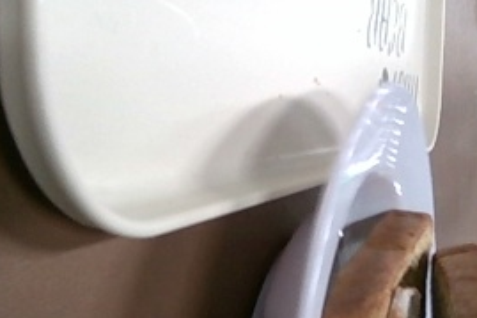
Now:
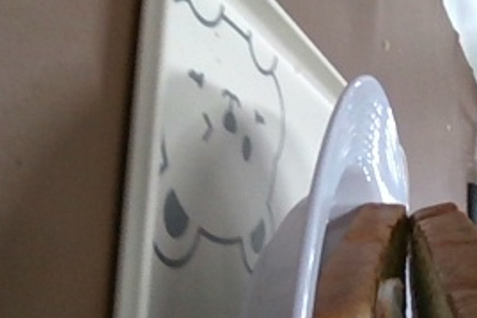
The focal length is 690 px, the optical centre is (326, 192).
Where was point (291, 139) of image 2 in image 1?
out of view
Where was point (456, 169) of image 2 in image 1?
out of view
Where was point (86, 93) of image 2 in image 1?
out of view
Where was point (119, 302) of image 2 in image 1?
out of view
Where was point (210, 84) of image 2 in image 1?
out of view
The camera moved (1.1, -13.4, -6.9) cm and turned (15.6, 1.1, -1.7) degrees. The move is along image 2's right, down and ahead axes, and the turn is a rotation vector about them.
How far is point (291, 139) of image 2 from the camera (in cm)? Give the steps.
In image 1: out of view, so can't triangulate
Depth by eye ≈ 33.9 cm
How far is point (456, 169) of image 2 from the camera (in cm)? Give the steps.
In image 1: out of view, so can't triangulate
Depth by eye ≈ 96.4 cm
